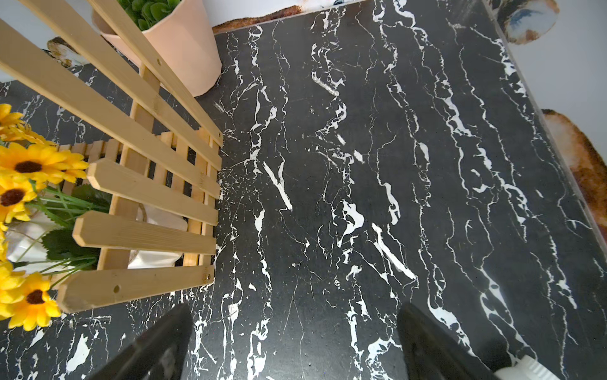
Operator: If I wanted my jaws lined up with the beige pot @ <170, 43>, how far would I slide sideways in inches? Positive means right.
Robot: -6.3
Operator: would 20 inches of forward travel leave the gripper short of the beige pot @ <170, 43>
Return a boolean.
Robot: false
Operator: What is the up/down distance the TCP must travel in the tool frame to align with the beige pot @ <170, 43> in inches? Positive means down.
Robot: -4.9
